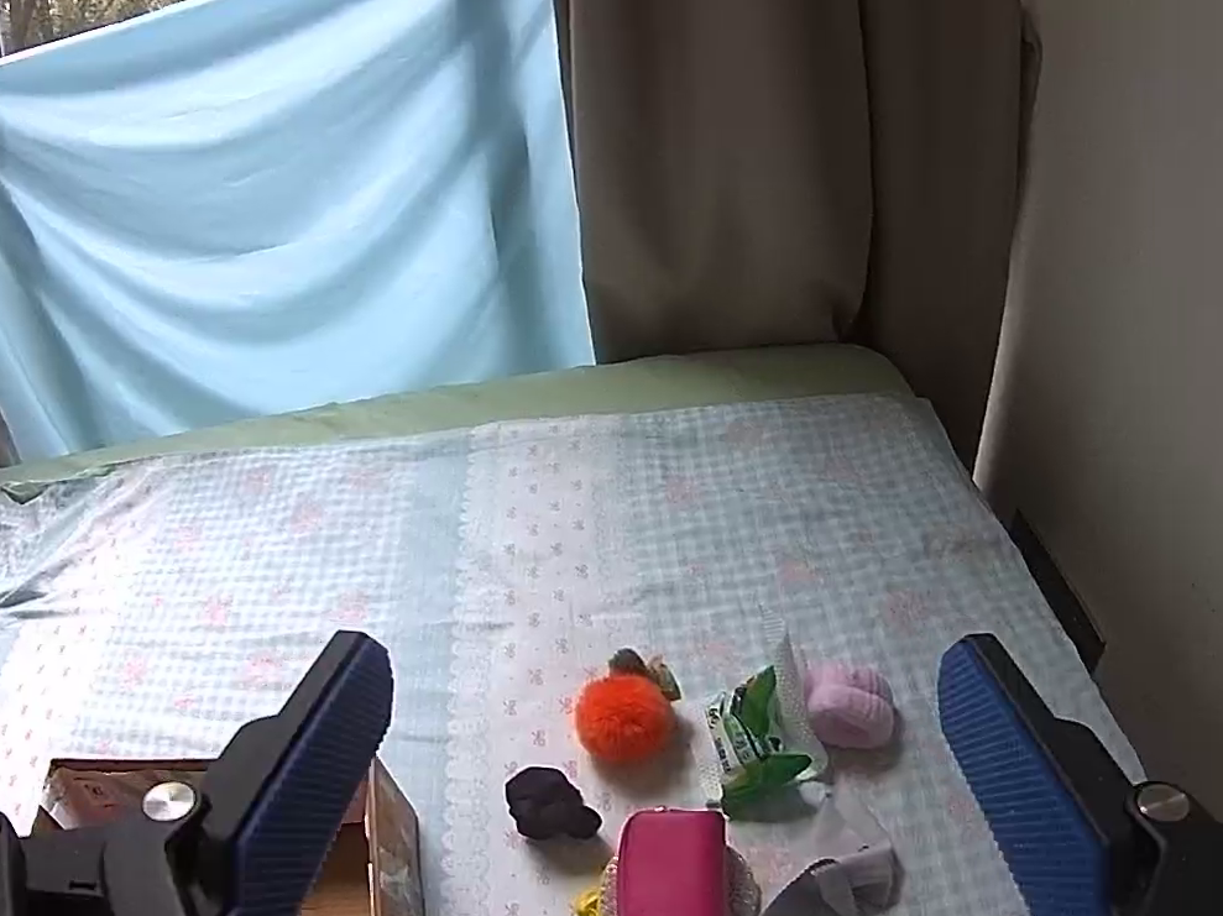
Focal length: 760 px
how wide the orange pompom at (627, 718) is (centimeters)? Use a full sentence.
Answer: From the image, the width of the orange pompom at (627, 718) is estimated at 7.6 centimeters.
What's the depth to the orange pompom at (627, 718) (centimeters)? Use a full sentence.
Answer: Measured from the camera, the orange pompom at (627, 718) is 53.7 centimeters away.
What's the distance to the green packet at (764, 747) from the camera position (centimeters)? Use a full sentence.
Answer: Relative to the camera, the green packet at (764, 747) sits at a depth of 51.3 centimeters.
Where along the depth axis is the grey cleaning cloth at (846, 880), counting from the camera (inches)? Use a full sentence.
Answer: The depth of the grey cleaning cloth at (846, 880) is 16.7 inches.
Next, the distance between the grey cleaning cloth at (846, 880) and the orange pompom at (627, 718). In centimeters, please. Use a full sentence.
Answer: The straight-line distance between the grey cleaning cloth at (846, 880) and the orange pompom at (627, 718) is 20.1 centimeters.
